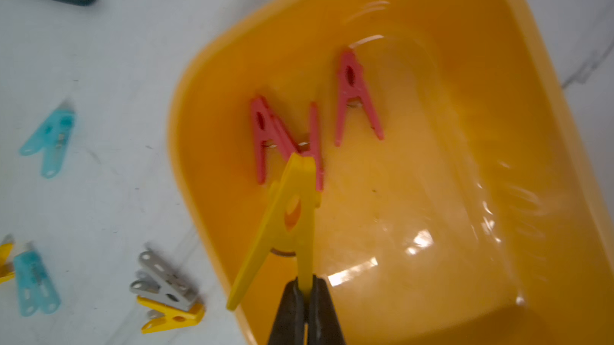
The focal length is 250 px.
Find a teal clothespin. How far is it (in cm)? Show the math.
Location: (49, 138)
Edge pixels: (39, 127), (65, 150)
Span in pixels = √((65 - 39)² + (150 - 127)²) = 35 px
Physical span ≈ 2.9 cm
Distance = focal length × physical span / span in pixels = 250 × 2.9 / 35 = 20.7 cm
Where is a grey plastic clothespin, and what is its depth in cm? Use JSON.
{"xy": [163, 286], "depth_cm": 20.9}
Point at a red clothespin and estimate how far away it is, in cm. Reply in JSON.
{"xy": [352, 85], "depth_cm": 16.1}
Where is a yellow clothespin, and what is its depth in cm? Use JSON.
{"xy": [296, 225], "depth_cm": 9.0}
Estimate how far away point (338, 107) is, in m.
0.167
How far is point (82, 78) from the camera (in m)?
0.207
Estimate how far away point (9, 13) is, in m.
0.213
